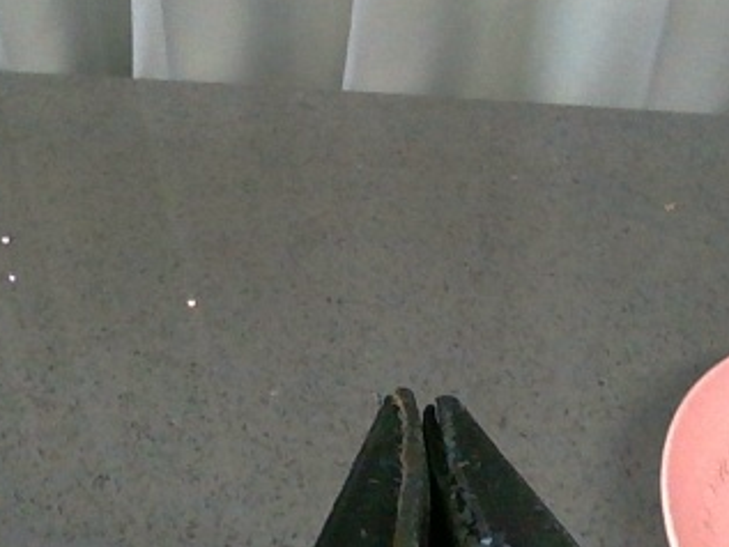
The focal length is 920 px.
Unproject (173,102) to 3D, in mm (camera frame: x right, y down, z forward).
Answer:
(-137, -123, 648)

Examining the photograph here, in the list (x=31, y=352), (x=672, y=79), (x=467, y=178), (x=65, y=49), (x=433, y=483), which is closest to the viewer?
(x=433, y=483)

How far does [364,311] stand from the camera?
45.9 cm

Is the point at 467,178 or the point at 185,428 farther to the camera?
the point at 467,178

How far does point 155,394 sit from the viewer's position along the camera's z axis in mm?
407

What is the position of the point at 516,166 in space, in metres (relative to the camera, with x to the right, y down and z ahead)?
(0.095, -0.068, 0.581)

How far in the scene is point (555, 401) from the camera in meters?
0.409

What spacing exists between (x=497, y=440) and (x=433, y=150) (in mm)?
256

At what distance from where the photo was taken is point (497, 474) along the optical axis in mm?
86

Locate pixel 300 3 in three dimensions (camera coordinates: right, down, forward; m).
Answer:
(-0.045, -0.187, 0.626)

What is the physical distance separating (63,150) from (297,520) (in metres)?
0.337

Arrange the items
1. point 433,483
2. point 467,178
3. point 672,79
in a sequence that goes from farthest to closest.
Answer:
point 672,79 → point 467,178 → point 433,483

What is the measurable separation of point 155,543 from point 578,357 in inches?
8.19

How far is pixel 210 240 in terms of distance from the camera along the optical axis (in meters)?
0.506

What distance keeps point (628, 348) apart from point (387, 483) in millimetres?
376

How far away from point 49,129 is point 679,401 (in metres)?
0.432

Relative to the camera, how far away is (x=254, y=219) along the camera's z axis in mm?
524

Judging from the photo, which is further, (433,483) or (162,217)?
(162,217)

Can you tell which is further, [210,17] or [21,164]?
[210,17]

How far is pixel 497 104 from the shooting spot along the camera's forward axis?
656 mm

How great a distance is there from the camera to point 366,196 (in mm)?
548

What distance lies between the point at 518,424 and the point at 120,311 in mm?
200

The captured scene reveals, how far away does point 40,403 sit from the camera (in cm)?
40.2
